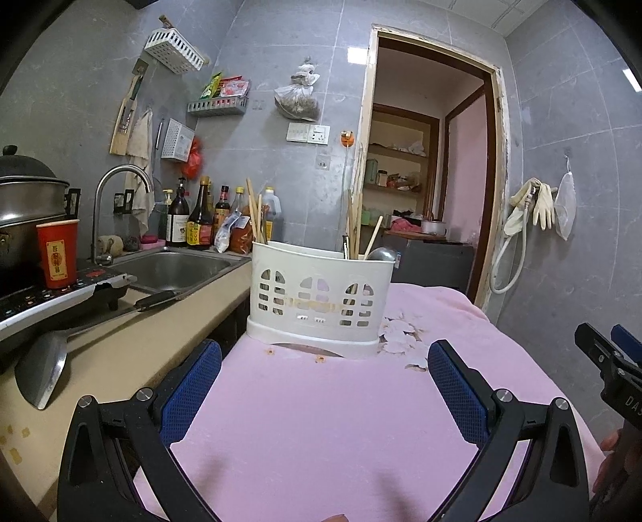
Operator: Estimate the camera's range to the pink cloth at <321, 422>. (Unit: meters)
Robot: About 0.189 meters.
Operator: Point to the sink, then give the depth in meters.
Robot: <173, 269>, 0.738 meters
